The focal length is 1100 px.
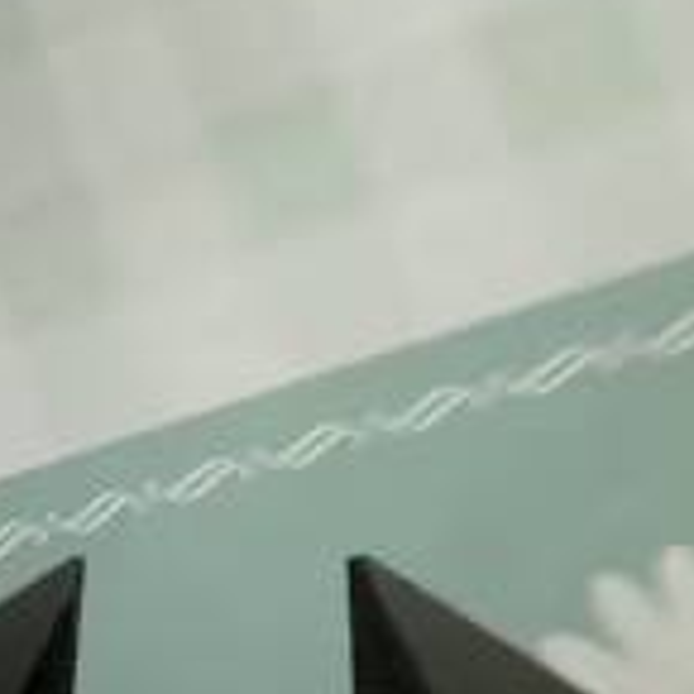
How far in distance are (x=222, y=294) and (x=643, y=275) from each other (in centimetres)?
11.8

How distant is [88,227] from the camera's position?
33.3cm

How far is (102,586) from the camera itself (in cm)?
33.4

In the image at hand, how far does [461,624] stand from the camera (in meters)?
0.16

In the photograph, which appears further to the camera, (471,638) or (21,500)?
(21,500)

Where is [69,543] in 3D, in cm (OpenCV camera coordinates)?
(-8.7, 6.2, 33.5)

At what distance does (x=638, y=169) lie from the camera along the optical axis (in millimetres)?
310

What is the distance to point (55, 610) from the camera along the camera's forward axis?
0.16 metres

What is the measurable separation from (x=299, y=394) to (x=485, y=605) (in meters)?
0.08

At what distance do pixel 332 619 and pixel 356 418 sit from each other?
6.0 centimetres

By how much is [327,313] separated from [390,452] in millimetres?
44

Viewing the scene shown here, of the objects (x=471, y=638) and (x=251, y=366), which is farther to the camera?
(x=251, y=366)

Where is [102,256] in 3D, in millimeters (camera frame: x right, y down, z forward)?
(-75, -28, 333)

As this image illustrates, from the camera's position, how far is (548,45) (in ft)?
1.04

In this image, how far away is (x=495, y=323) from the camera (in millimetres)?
314

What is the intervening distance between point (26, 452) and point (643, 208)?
19.6cm

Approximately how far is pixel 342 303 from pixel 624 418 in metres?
0.08

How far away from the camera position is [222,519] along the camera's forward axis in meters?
0.33

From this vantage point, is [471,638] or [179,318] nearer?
[471,638]

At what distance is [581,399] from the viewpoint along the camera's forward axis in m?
0.31

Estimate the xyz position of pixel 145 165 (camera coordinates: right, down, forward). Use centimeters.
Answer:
(-6.1, -5.5, 33.0)
